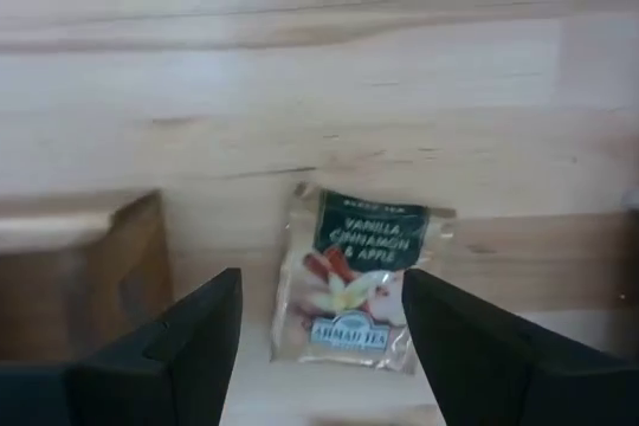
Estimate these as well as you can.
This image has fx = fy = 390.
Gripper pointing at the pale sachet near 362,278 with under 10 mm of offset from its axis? Nope
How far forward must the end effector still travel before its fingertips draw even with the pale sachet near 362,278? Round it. About 4 cm
